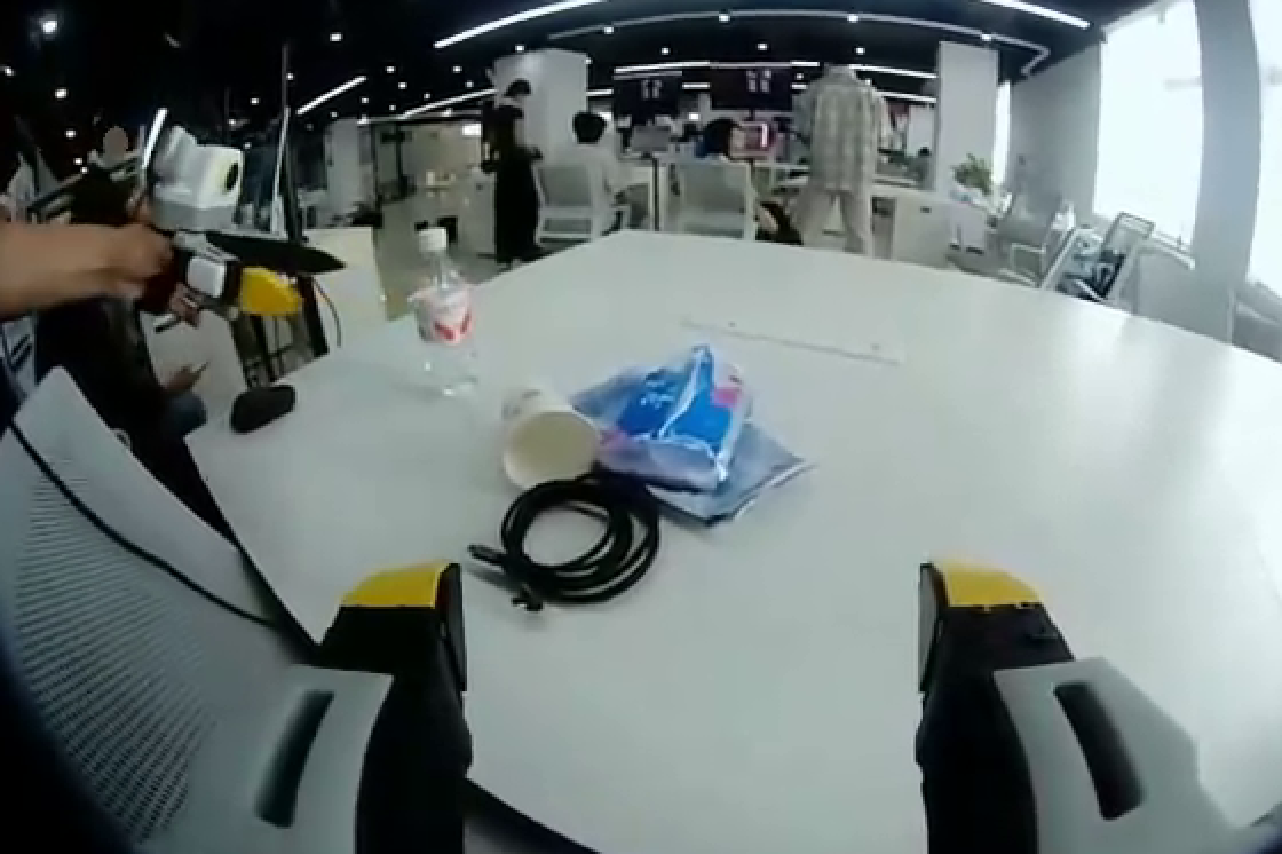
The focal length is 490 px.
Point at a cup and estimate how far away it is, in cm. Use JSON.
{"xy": [550, 436], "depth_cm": 35.1}
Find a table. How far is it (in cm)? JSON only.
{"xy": [1049, 463], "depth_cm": 36.5}
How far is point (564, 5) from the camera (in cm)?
382.8
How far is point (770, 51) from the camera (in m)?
5.14
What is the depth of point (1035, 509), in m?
0.31
